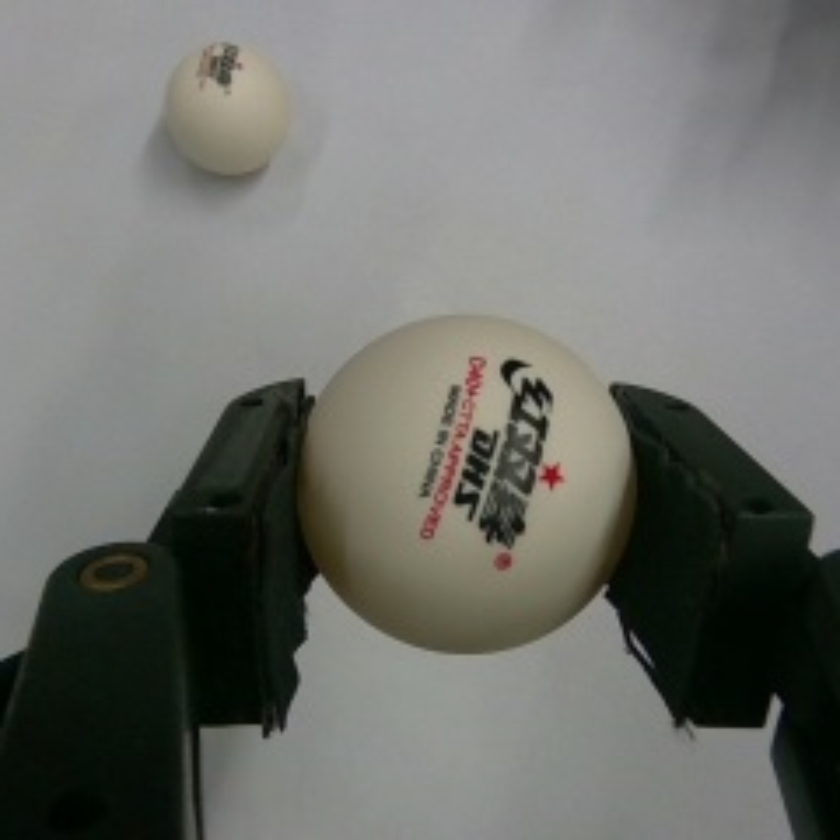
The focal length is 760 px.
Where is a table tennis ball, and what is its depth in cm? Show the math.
Location: (229, 110)
Edges: (166, 108), (288, 108)
Apparent size = 288 - 166 = 122 px
True size ≈ 3.8 cm
Distance = focal length × true size / apparent size = 760 × 3.8 / 122 = 23.7 cm
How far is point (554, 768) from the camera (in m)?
0.226
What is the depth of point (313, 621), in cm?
23.0
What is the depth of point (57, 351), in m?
0.244
